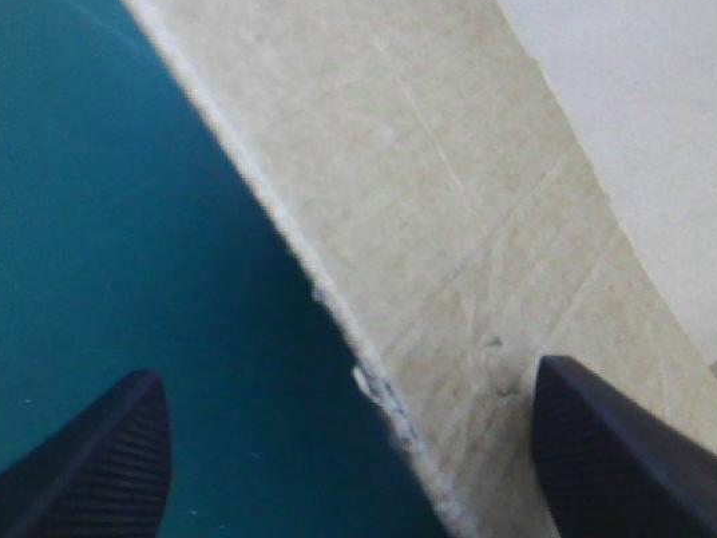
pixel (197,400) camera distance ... 22.0 cm
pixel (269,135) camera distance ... 10.4 cm
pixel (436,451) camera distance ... 10.8 cm
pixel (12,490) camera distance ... 7.9 cm
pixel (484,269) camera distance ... 13.4 cm
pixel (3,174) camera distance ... 20.1 cm
